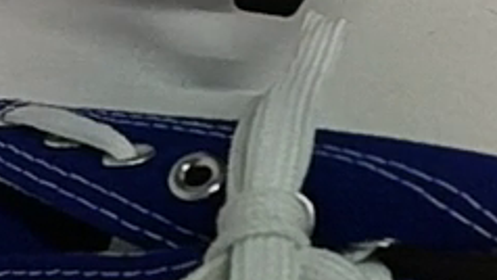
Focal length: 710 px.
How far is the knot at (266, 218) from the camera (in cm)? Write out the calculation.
Actual size ≈ 1.5 cm
Endpoints: (217, 220), (313, 217)
Size in pixels = √((313 - 217)² + (220 - 217)²) = 96 px
Depth = focal length × actual size / size in pixels = 710 × 1.5 / 96 = 11.1 cm
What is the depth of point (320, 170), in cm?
11.2
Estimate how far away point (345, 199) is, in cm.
11.0
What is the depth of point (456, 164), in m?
0.110
